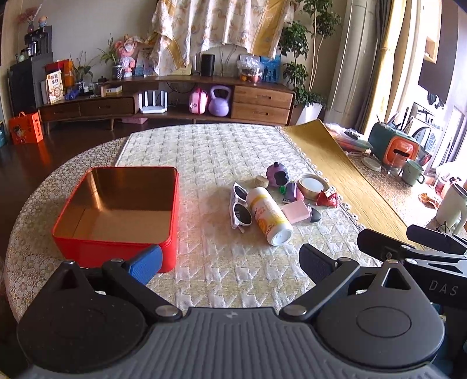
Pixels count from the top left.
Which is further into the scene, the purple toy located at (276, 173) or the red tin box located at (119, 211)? purple toy
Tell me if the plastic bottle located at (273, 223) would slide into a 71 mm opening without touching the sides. Yes
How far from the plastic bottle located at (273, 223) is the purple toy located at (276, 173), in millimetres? 147
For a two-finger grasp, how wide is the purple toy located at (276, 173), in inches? 2
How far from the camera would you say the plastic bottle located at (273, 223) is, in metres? 0.33
